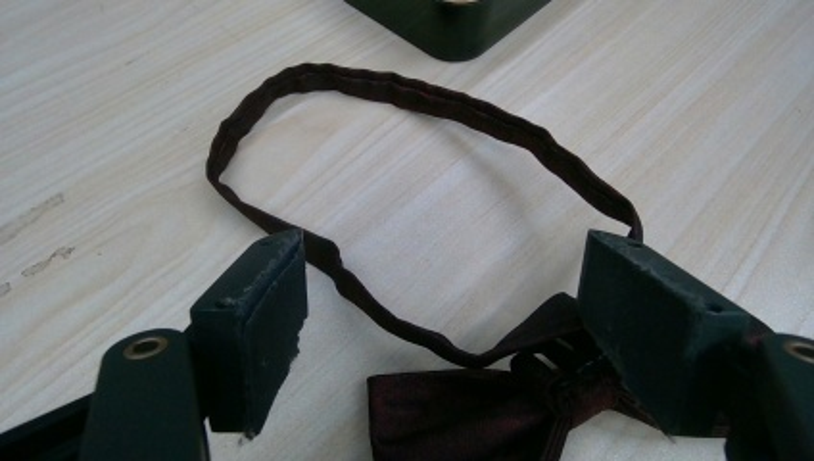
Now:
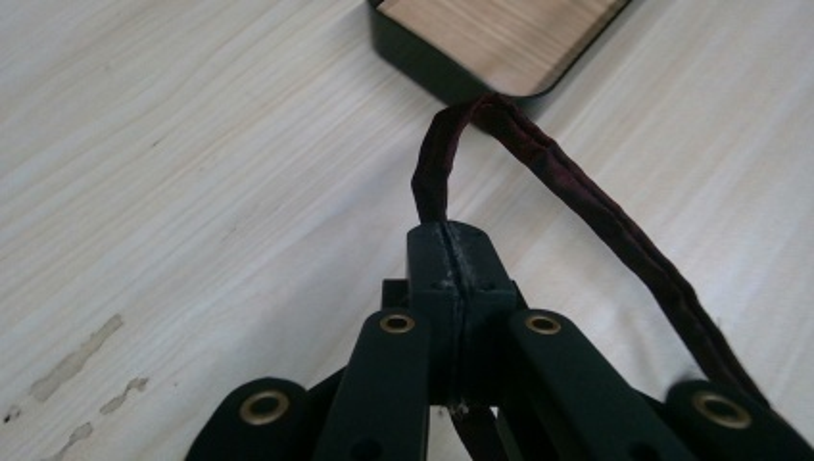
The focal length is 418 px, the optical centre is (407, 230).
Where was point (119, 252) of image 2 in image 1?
[76, 143]
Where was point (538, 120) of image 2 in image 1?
[490, 49]
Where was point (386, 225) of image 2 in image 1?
[329, 129]
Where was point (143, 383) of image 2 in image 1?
[68, 251]
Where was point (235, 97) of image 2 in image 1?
[209, 29]
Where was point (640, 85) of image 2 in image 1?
[594, 25]
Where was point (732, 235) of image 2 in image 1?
[686, 149]
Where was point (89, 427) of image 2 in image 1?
[7, 287]
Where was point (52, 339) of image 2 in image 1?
out of view
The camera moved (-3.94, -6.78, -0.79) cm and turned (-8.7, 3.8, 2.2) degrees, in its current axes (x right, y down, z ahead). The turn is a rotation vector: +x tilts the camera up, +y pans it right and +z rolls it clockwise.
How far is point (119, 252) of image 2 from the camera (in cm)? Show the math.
In image 1: (76, 143)
Lens distortion: small
Corrected for the turn = (76, 143) rotated by (8.7, -3.8, -2.2) degrees = (7, 82)
Shift in y = 82 - 252 = -170 px
Pixels from centre = 82 - 230 = -148 px
Depth = (focal length * move down - pixels from centre * move ahead) / shift = (418 * (-6.78) - (-148) * (-0.79)) / (-170) = (-2834.04 - 116.92) / (-170) = -2950.96 / (-170) = 17.4 cm
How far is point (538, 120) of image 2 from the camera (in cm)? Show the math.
In image 1: (490, 49)
Lens distortion: small
Corrected for the turn = (490, 49) rotated by (8.7, -3.8, -2.2) degrees = (458, -33)
Shift in y = -33 - 120 = -153 px
Pixels from centre = -33 - 230 = -263 px
Depth = (focal length * move down - pixels from centre * move ahead) / shift = (418 * (-6.78) - (-263) * (-0.79)) / (-153) = (-2834.04 - 207.77) / (-153) = -3041.81 / (-153) = 19.9 cm
